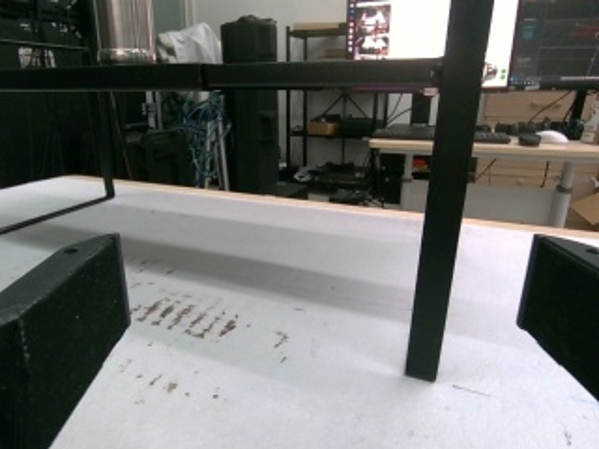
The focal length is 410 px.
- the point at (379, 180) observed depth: 8 feet
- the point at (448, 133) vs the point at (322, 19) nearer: the point at (448, 133)
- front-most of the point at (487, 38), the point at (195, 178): the point at (487, 38)
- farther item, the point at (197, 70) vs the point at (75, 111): the point at (75, 111)
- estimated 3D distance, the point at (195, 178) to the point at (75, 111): 2 feet
